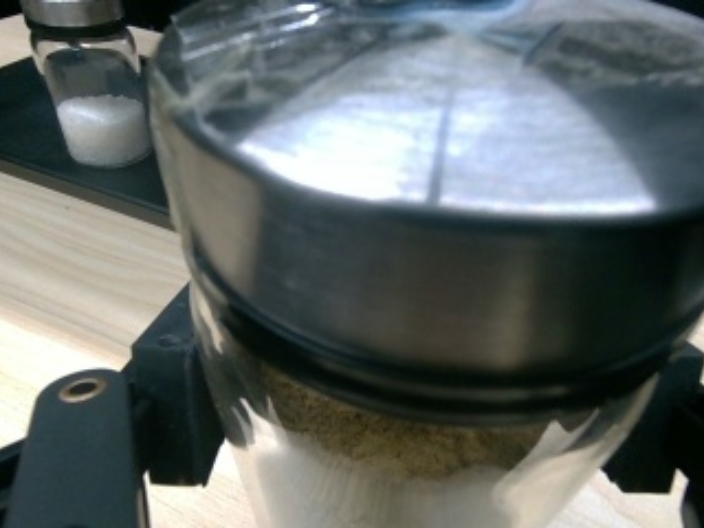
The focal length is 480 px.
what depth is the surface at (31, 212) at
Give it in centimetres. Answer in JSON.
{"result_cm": 32}
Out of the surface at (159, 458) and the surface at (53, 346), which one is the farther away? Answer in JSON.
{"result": "surface at (53, 346)"}
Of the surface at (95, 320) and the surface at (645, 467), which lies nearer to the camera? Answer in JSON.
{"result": "surface at (645, 467)"}
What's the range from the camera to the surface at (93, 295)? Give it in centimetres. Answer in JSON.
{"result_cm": 27}
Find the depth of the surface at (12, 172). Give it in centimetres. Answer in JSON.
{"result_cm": 34}
